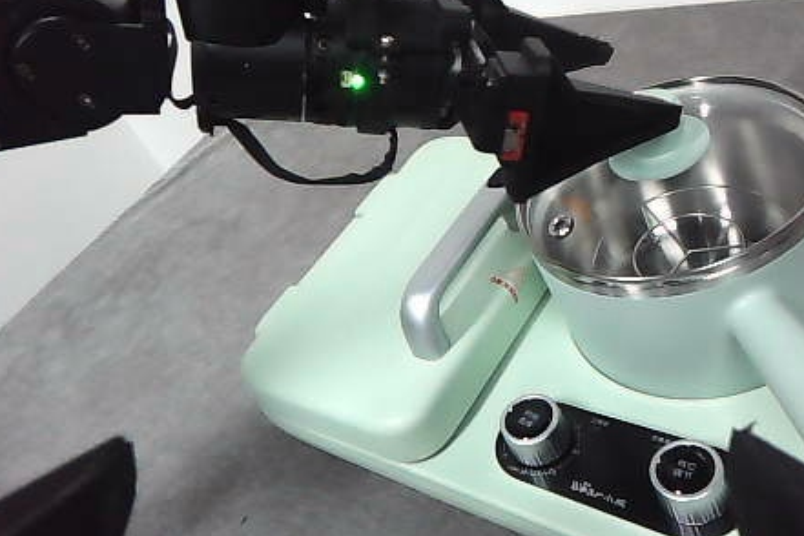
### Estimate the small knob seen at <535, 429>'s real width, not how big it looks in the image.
Around 3.3cm.

